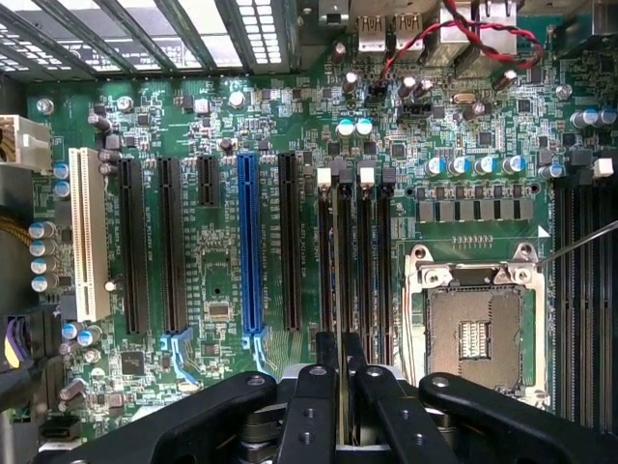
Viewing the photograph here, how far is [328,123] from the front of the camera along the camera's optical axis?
0.651ft

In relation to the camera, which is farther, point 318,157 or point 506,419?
point 318,157

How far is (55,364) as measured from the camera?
0.635 feet

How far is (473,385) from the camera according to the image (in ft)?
0.335

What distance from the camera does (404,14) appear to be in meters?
0.178

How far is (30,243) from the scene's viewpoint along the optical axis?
198 millimetres

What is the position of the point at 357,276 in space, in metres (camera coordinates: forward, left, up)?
(0.198, -0.026, -0.021)

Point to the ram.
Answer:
(343, 392)

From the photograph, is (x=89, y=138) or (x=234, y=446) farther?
(x=89, y=138)

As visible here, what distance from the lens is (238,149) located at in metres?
0.199

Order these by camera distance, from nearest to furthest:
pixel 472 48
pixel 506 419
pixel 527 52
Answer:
1. pixel 506 419
2. pixel 472 48
3. pixel 527 52

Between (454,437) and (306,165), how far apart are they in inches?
5.51

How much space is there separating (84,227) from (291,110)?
4.68 inches

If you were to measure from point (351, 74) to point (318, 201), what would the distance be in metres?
0.064

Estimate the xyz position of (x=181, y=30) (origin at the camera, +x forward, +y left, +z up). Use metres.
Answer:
(0.152, 0.051, 0.083)

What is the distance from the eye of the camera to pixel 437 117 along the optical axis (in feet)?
0.649

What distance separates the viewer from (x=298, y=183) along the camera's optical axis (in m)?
0.198

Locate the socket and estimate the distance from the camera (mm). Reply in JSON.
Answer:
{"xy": [472, 333], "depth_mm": 201}

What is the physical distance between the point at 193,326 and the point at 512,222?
0.583 ft
